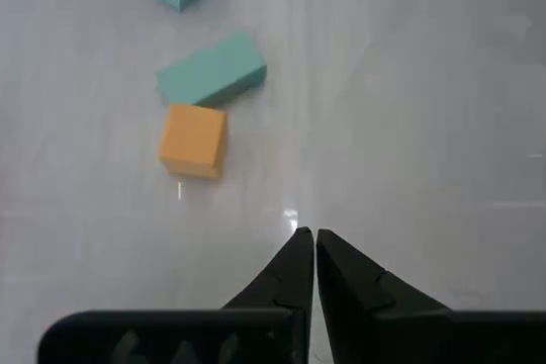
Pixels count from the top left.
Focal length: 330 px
Query: how much left or right till im lined up with the orange cube at (193, 140)
(Unit: metres)
Result: 0.057 m to the left
Query: How much reach is still needed along the approach axis to get level with the orange cube at (193, 140) (metres)?
Result: 0.066 m
Query: In the wrist cam view, is the orange cube at (193, 140) up or down from where the gripper points, and by how much (metres)?
Result: 0.020 m up
